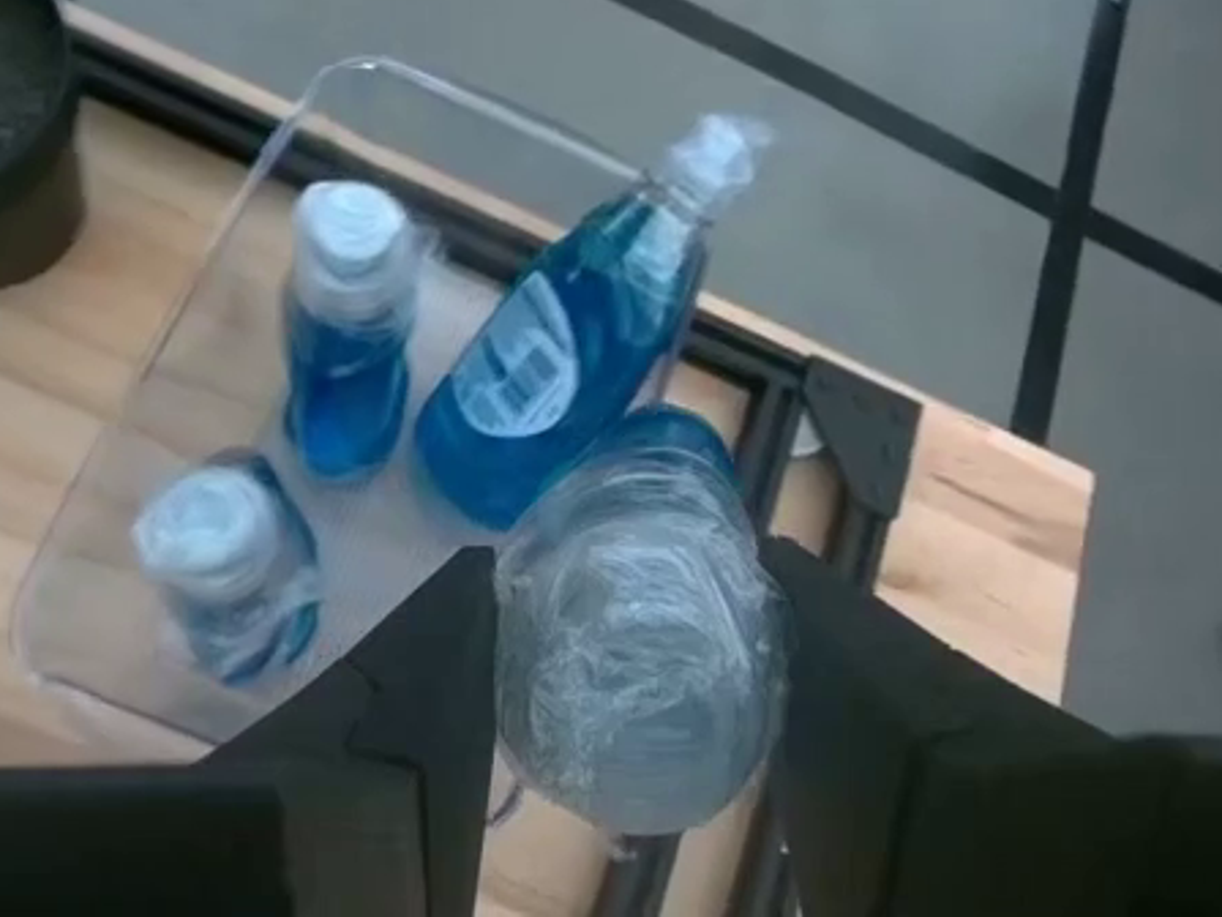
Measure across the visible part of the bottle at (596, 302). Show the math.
Physical size ≈ 6.0 cm
Edge pixels: (544, 254), (664, 366)
Apparent size = sqrt((664 - 544)^2 + (366 - 254)^2) = 164 px
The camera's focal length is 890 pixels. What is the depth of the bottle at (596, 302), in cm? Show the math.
Distance from the camera = focal length * physical size / apparent size = 890 * 6.0 / 164 = 32.6 cm
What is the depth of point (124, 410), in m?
0.364
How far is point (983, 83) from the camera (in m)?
1.662
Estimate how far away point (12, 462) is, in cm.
35.0
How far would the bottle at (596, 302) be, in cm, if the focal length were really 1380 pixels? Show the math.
Distance from the camera = focal length * physical size / apparent size = 1380 * 6.0 / 164 = 50.5 cm
